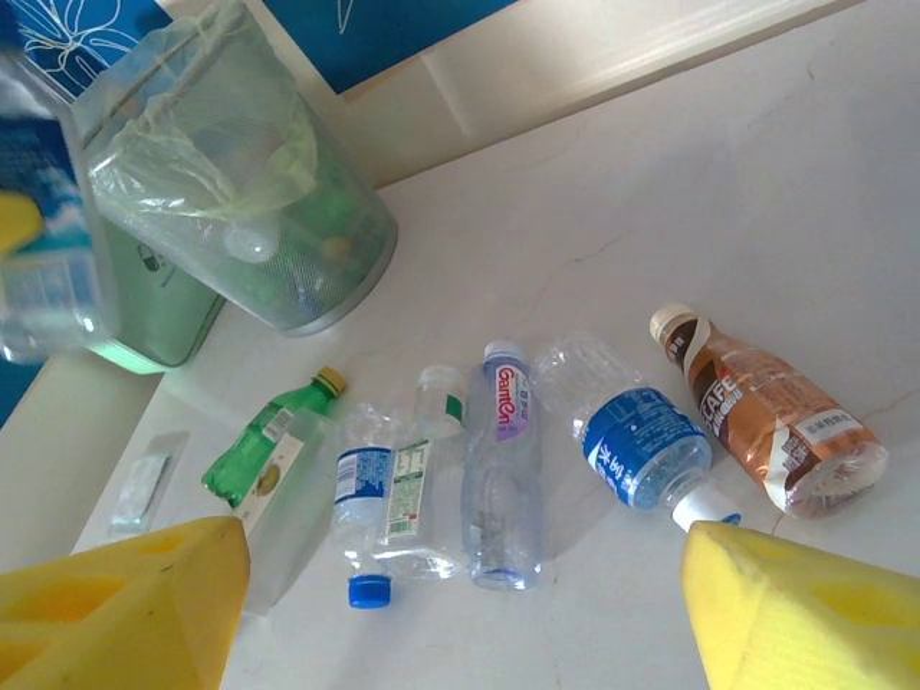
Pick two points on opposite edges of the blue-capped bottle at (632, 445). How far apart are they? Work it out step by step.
True size ≈ 5.9 cm
Endpoints: (602, 476), (672, 406)
Apparent size = √((672 − 602)² + (476 − 406)²) = 99 px
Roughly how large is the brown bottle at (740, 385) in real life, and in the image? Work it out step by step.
True size ≈ 16.3 cm
Endpoints: (662, 307), (853, 498)
Apparent size = √((853 − 662)² + (498 − 307)²) = 270 px
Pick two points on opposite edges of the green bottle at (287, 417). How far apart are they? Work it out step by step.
True size ≈ 16.0 cm
Endpoints: (215, 493), (333, 370)
Apparent size = √((333 − 215)² + (493 − 370)²) = 170 px
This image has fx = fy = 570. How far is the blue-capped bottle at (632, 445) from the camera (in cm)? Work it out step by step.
Distance from the camera = focal length × true size / apparent size = 570 × 5.9 / 99 = 34.0 cm
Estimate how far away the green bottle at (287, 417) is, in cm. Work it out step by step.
Distance from the camera = focal length × true size / apparent size = 570 × 16.0 / 170 = 53.6 cm
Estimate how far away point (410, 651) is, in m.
0.39
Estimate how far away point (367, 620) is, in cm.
42.4
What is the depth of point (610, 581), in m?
0.35
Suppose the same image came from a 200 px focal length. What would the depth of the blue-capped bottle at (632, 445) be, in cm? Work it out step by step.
Distance from the camera = focal length × true size / apparent size = 200 × 5.9 / 99 = 11.9 cm
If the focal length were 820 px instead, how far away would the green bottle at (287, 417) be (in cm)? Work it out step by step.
Distance from the camera = focal length × true size / apparent size = 820 × 16.0 / 170 = 77.2 cm
